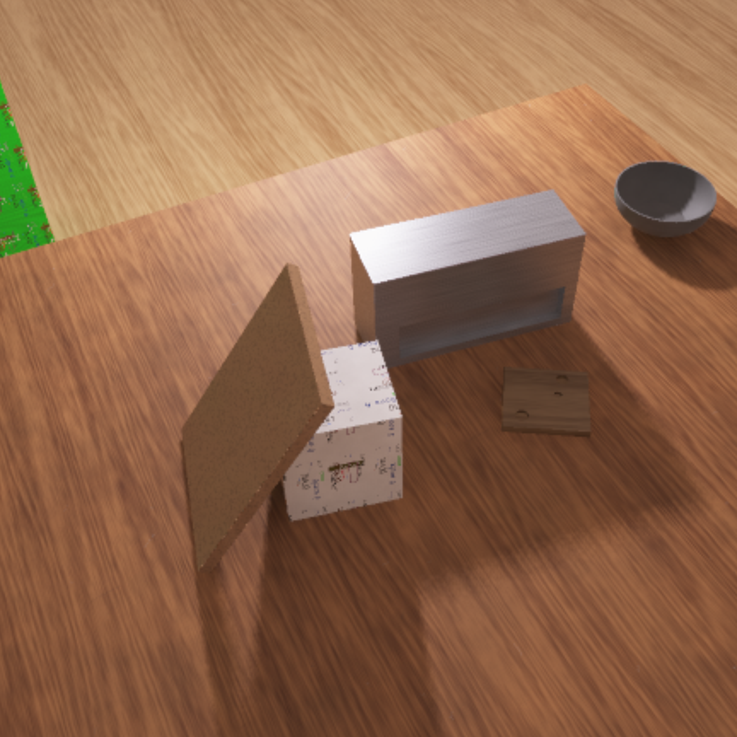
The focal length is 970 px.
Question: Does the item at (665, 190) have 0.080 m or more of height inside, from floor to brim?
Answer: No.

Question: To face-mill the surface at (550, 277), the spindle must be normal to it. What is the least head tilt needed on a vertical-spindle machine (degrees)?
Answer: 90

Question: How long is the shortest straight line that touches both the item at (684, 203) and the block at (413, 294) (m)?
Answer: 0.120

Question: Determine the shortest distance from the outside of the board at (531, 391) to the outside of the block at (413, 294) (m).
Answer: 0.042

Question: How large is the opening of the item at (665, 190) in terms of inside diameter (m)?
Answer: 0.112

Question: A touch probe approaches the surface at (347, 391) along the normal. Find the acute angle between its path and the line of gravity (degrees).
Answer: 0

